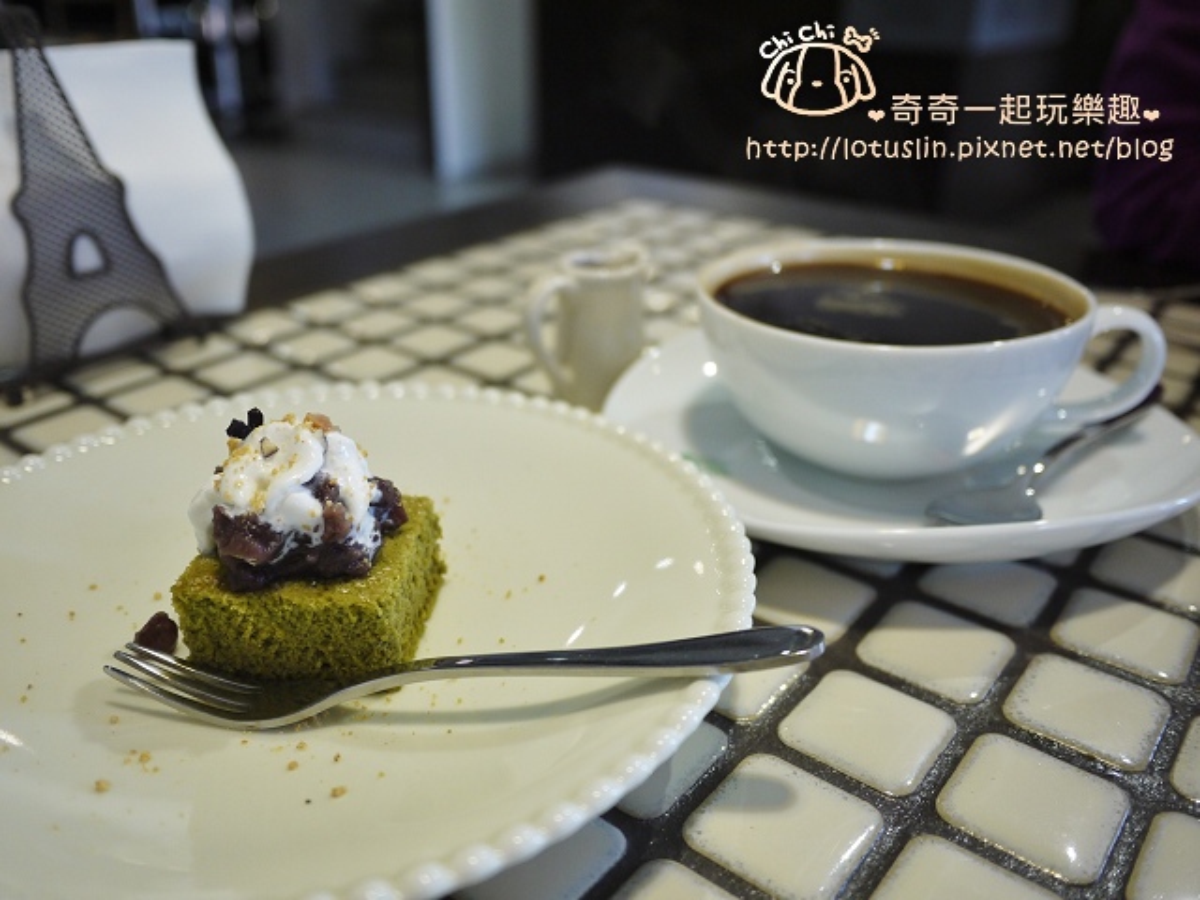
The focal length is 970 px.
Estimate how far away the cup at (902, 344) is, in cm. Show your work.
Endpoints: (712, 356), (1165, 356)
Real span ~ 12.4 cm
Apparent span = 1165 - 712 = 453 px
Depth = focal length * real span / apparent span = 970 * 12.4 / 453 = 26.6 cm
